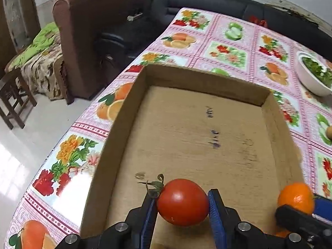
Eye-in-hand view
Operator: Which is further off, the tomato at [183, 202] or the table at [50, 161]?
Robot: The table
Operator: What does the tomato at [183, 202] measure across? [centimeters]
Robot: 3.2 centimeters
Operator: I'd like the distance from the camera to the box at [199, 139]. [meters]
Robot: 0.208 meters
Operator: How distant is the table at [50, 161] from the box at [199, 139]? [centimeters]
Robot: 19.1 centimeters
